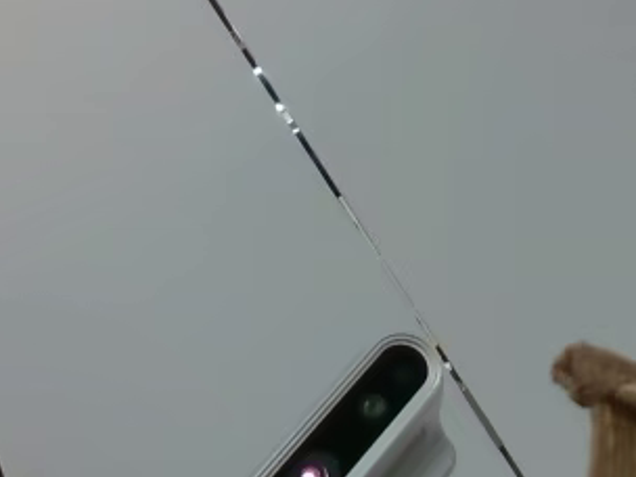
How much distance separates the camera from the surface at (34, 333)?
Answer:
I'd say 32.9 inches.
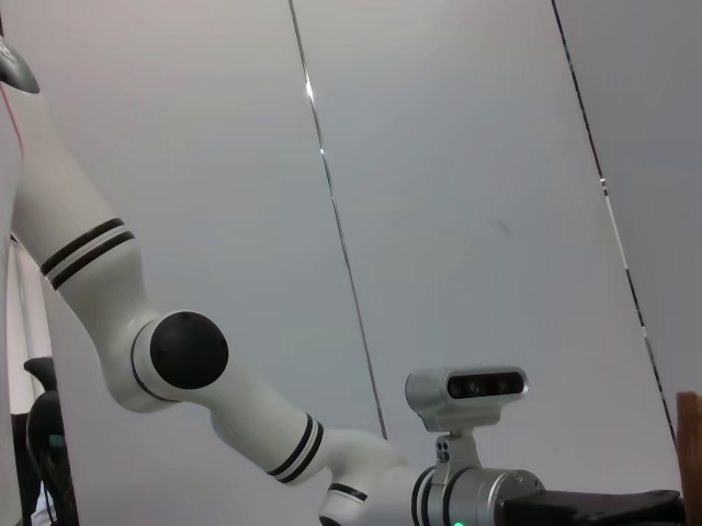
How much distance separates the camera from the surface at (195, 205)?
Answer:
I'd say 36.4 inches.
